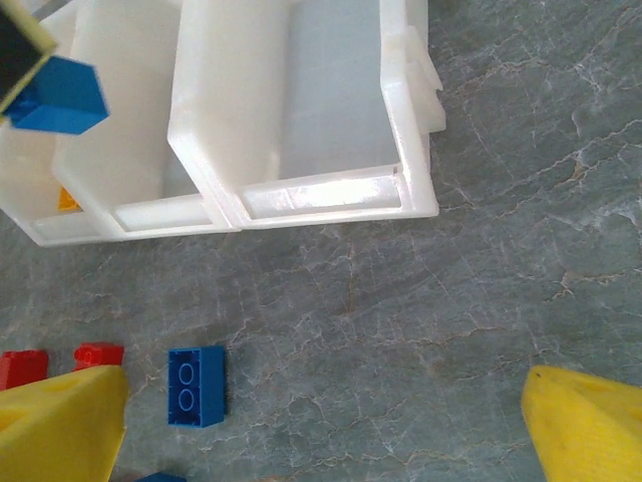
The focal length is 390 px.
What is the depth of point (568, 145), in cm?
18.4
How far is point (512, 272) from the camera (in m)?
0.19
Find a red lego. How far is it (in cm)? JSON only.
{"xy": [90, 355], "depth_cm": 30.3}
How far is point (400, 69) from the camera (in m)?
0.15
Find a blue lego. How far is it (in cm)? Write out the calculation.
Pixel: (197, 369)
Edge pixels: (196, 347), (196, 427)
Span in the image = 427 - 347 = 80 px
True span ≈ 4.8 cm
Depth = focal length · true span / span in the image = 390 · 4.8 / 80 = 23.4 cm
